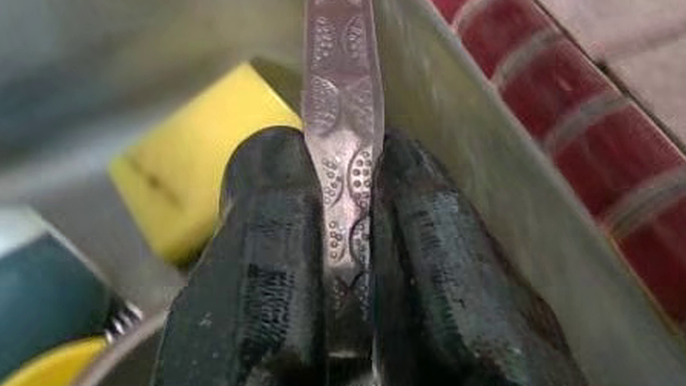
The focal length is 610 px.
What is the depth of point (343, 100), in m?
0.094
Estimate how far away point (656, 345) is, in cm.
9.2
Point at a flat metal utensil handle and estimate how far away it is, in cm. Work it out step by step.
Location: (334, 8)
Edges: (305, 74), (380, 74)
Size in the image = 380 - 305 = 75 px
Actual size: about 1.2 cm
Depth = focal length * actual size / size in the image = 610 * 1.2 / 75 = 9.8 cm
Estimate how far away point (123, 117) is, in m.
0.327
